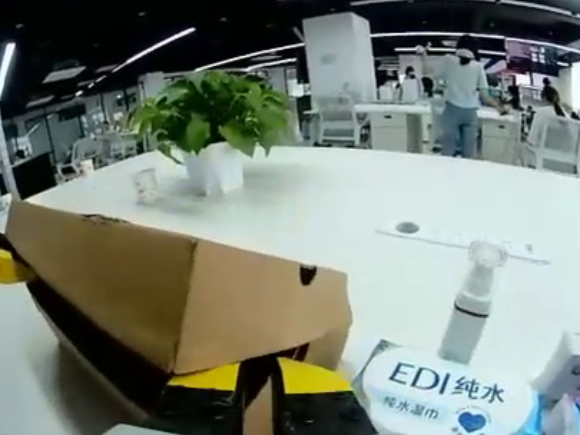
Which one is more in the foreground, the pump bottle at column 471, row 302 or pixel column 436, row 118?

the pump bottle at column 471, row 302

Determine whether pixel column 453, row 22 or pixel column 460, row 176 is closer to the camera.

pixel column 460, row 176

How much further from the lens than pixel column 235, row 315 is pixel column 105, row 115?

5.09 m

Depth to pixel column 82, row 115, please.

4.93 m

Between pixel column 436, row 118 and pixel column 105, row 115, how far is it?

5.96 m

